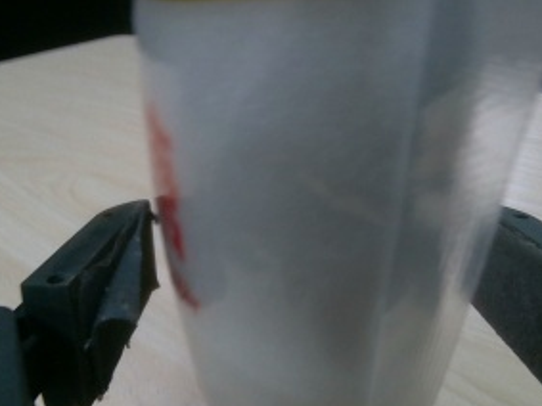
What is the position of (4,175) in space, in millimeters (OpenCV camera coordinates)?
(-186, -19, 289)

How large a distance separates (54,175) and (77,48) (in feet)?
1.289

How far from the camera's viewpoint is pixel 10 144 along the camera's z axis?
1.082 feet

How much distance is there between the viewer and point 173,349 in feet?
0.553

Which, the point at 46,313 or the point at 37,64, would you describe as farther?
the point at 37,64

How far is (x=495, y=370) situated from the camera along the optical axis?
16.2 centimetres

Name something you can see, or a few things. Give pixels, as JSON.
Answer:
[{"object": "bag", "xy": [315, 203]}]

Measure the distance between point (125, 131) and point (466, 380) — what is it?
0.305 meters

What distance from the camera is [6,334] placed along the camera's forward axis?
2.29 inches

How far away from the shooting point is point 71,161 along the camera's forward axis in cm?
30.5

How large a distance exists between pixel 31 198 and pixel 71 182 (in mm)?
27

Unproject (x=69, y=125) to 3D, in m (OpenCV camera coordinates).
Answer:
(-0.176, -0.068, 0.362)

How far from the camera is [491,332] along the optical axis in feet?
0.584

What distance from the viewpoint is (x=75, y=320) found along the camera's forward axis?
63 millimetres

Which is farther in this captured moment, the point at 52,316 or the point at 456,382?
the point at 456,382

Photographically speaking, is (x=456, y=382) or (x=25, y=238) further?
(x=25, y=238)

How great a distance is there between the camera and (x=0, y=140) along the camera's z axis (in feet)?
1.104

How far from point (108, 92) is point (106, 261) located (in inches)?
16.24
